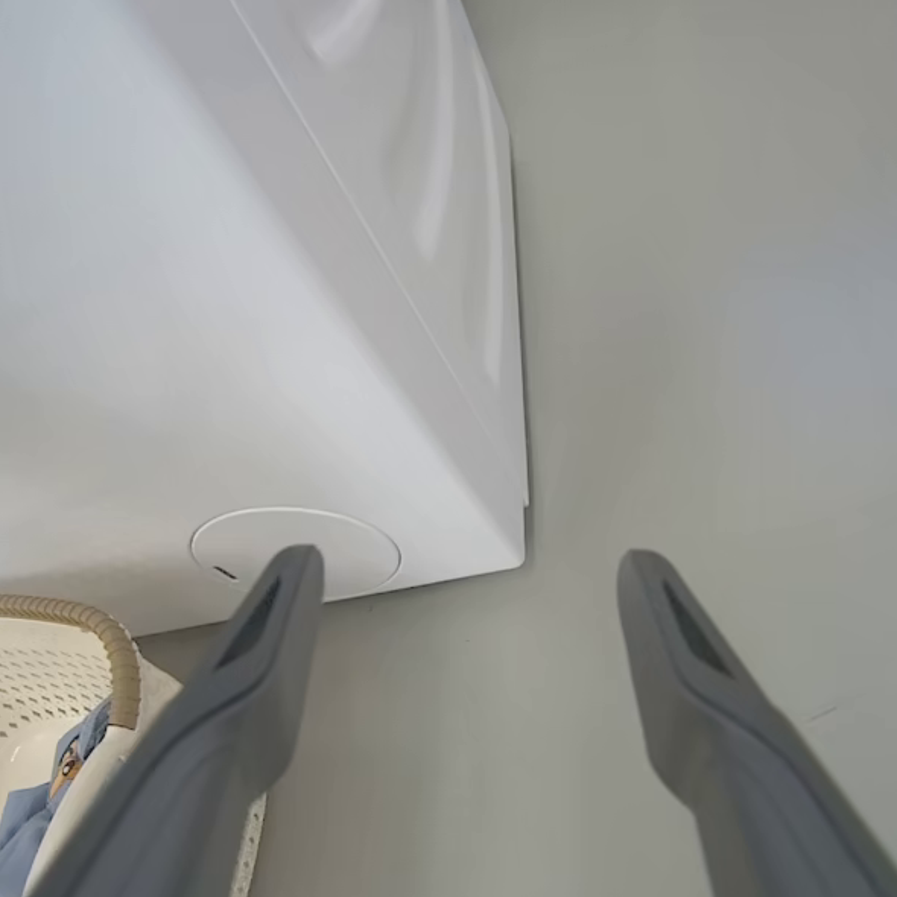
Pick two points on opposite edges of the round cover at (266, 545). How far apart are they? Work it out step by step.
Real size: about 10.7 cm
Edges: (192, 534), (401, 566)
Apparent size = sqrt((401 - 192)^2 + (566 - 534)^2) = 211 px
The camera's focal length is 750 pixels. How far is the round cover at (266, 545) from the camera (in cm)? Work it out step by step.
Distance from the camera = focal length * real size / apparent size = 750 * 10.7 / 211 = 38.0 cm
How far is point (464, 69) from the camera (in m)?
0.508
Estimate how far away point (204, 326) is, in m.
0.246
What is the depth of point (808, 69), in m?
0.543
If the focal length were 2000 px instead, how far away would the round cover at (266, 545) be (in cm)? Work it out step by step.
Distance from the camera = focal length * real size / apparent size = 2000 * 10.7 / 211 = 101.4 cm
